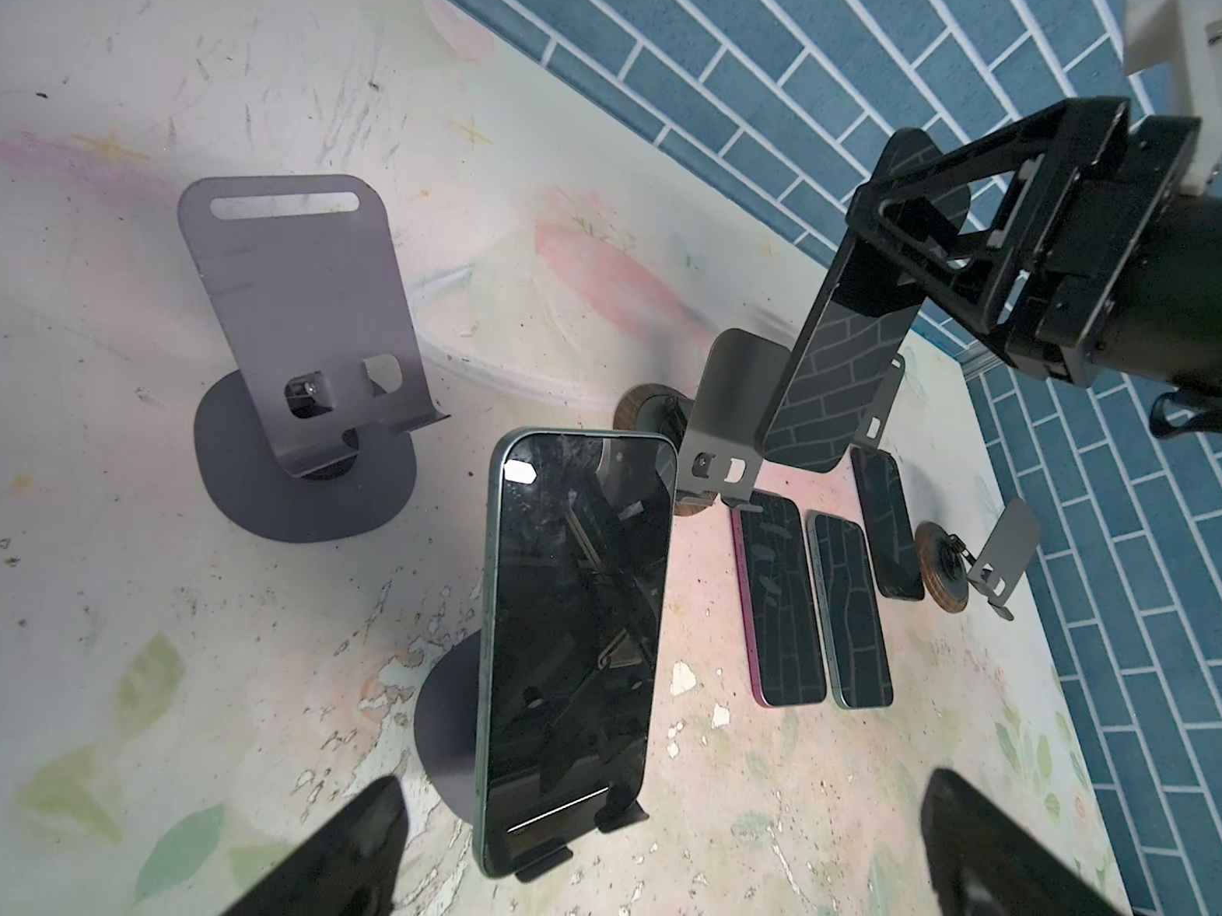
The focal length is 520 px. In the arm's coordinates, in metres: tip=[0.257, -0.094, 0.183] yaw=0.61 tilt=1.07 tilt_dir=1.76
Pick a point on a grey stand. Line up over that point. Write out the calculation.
Grey stand: pixel (444, 726)
Spot straight below the gripper: (399, 788)
Gap right in the picture ≈ 0.015 m
Gap up in the picture ≈ 0.023 m
Picture right, in the arm's axes = (cos(yaw), sin(yaw)) = (cos(0.61), sin(0.61)) = (0.820, 0.573)
Picture up, in the arm's axes = (-sin(yaw), cos(yaw)) = (-0.573, 0.820)
Move = gap right × picture right + gap up × picture up = 0.015 × (0.820, 0.573) + 0.023 × (-0.573, 0.820) = (-0.001, 0.027) m
Goal = tip + move = (0.257, -0.094) + (-0.001, 0.027) = (0.256, -0.067) m
Length of the move = √((-0.001)² + 0.027²) = 0.027 m
Lined up before moving (within 0.02 m)? 0.027 ≥ 0.02, so no
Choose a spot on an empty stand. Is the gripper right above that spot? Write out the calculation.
Empty stand: pixel (298, 306)
Spot straight below the gripper: (399, 788)
Gap right in the picture ≈ -0.080 m
Gap up in the picture ≈ 0.135 m
Picture right, in the arm's axes = (cos(yaw), sin(yaw)) = (cos(0.61), sin(0.61)) = (0.820, 0.573)
Picture up, in the arm's axes = (-sin(yaw), cos(yaw)) = (-0.573, 0.820)
Move = gap right × picture right + gap up × picture up = -0.080 × (0.820, 0.573) + 0.135 × (-0.573, 0.820) = (-0.143, 0.065) m
Goal = tip + move = (0.257, -0.094) + (-0.143, 0.065) = (0.114, -0.029) m
Length of the move = √((-0.143)² + 0.065²) = 0.157 m
Lined up (within 0.02 m)? 0.157 ≥ 0.02, so no
